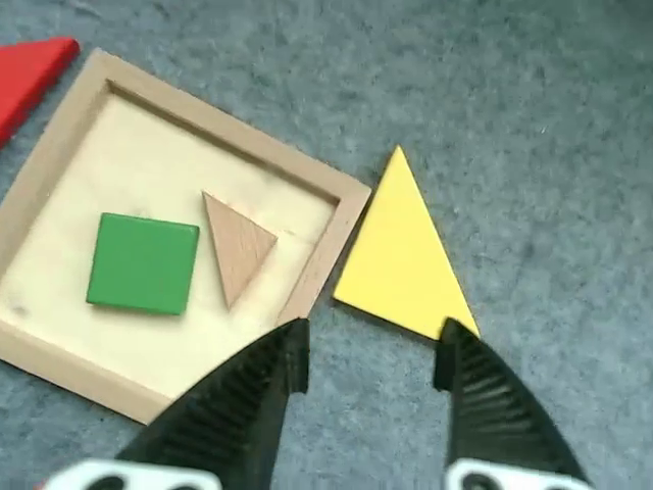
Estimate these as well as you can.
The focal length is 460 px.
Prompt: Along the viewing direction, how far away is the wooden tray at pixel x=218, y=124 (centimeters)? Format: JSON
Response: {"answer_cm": 18.1}

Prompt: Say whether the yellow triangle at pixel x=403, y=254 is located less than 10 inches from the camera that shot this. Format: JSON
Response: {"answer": true}

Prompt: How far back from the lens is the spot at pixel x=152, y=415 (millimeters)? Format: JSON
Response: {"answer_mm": 174}

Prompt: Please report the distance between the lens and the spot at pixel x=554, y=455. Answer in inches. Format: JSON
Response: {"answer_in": 3.1}

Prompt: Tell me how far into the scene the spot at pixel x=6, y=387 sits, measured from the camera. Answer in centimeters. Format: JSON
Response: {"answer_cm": 17.6}

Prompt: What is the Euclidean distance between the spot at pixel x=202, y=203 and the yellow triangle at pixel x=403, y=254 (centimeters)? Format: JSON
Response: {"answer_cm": 8.3}

